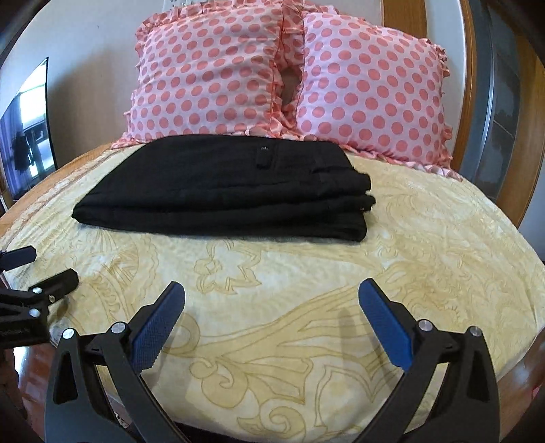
How far back from the lens is the pants at (x=221, y=191)? (in millimeters) Leave out the unit. Answer: 171
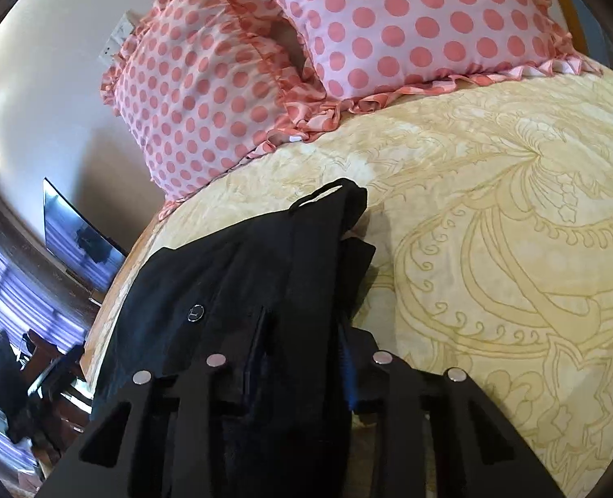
How far back from the lens is pixel (x=375, y=235)? (in millimeters) Leave out the unit. Answer: 152
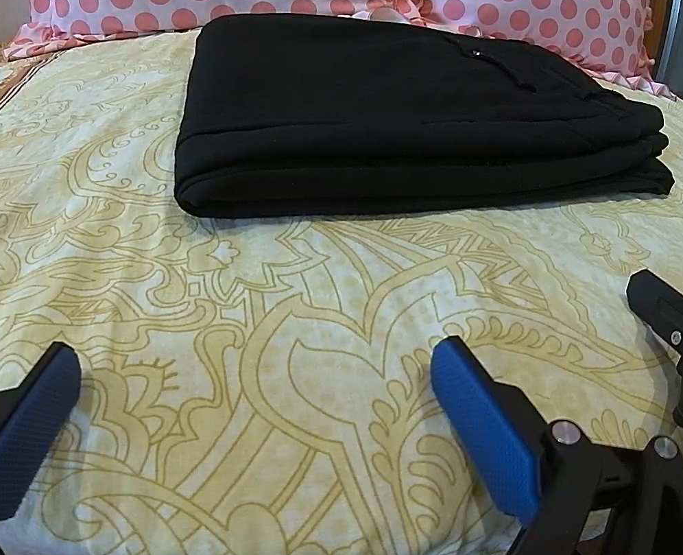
How far back from the lens is pixel (x=510, y=289)? (in millimeters) Leave out the unit. Answer: 147
